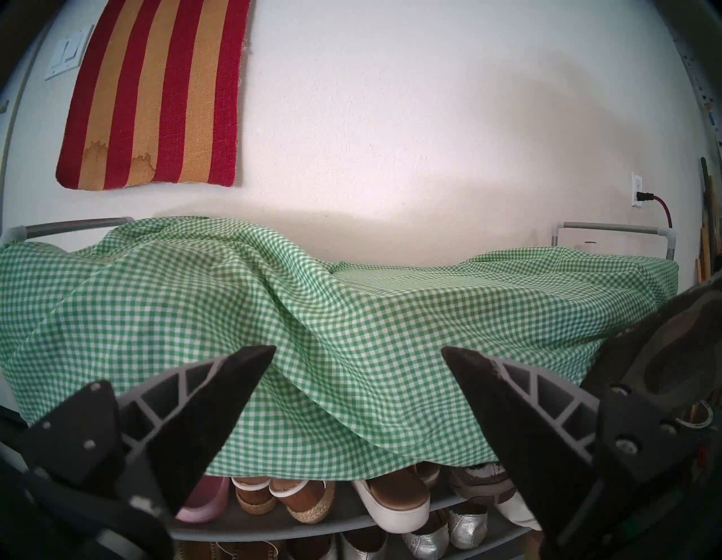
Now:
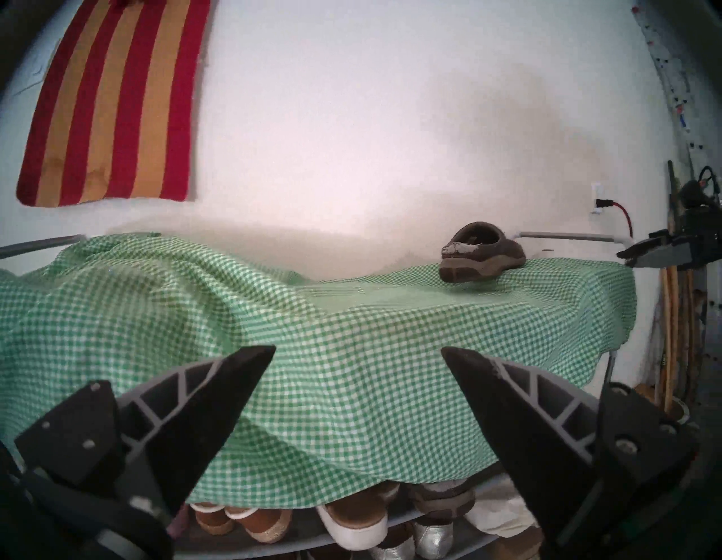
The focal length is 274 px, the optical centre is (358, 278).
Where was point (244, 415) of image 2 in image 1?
[305, 386]
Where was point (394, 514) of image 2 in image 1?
[435, 499]
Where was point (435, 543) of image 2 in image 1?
[468, 532]
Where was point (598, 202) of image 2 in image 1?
[639, 196]
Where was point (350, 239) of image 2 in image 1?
[390, 227]
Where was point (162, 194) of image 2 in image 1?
[209, 180]
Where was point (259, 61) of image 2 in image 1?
[303, 50]
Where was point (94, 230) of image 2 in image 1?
[141, 213]
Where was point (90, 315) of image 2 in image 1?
[157, 284]
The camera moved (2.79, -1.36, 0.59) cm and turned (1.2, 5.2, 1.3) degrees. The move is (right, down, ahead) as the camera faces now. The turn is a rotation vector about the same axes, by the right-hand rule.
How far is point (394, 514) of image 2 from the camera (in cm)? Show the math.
Match in image 1: (435, 499)
Lens distortion: too large to triangulate
Depth ≈ 30.4 cm
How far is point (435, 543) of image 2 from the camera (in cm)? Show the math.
Match in image 1: (468, 532)
Lens distortion: too large to triangulate
Depth ≈ 35.3 cm
